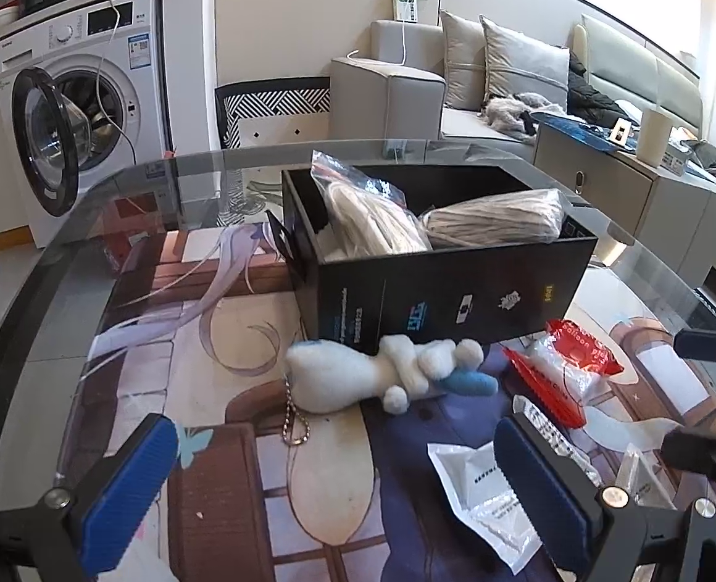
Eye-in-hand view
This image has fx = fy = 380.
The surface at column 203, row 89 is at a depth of 101 cm.
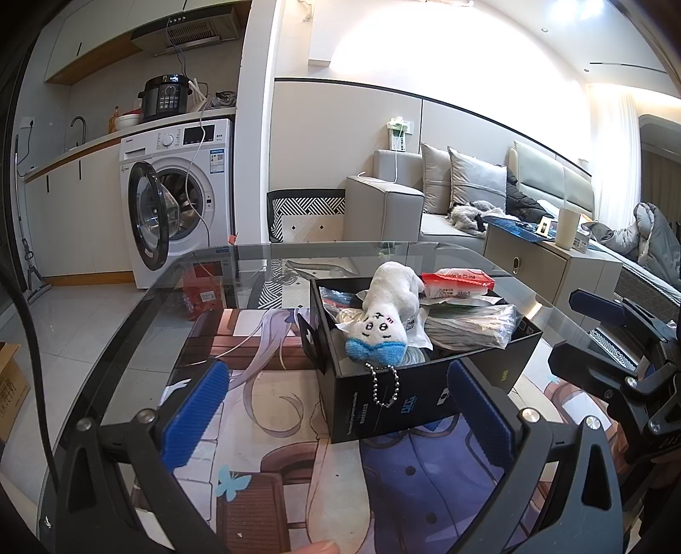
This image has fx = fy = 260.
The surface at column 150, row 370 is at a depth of 20 cm.
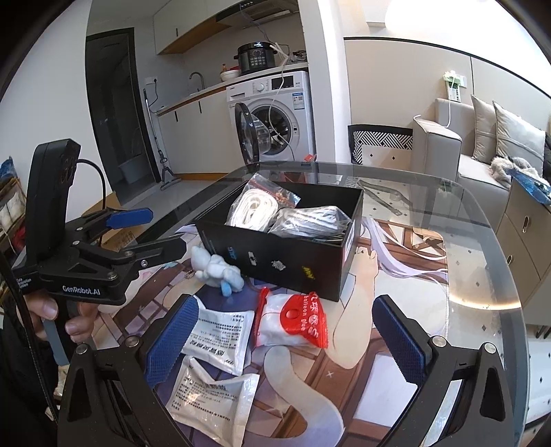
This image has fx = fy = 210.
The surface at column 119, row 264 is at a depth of 11 cm.
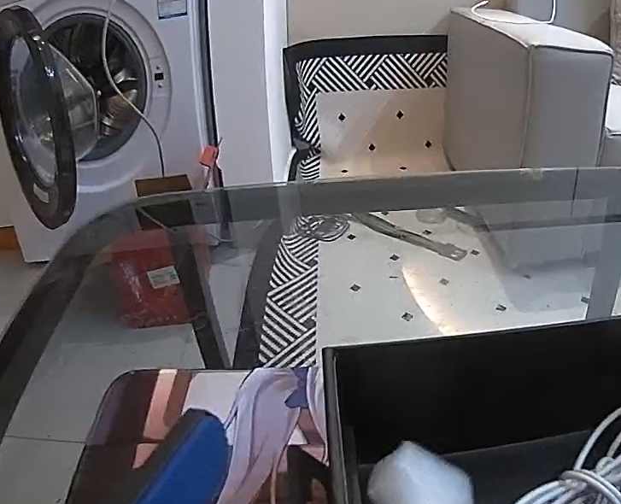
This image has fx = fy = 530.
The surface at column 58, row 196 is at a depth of 95 cm.
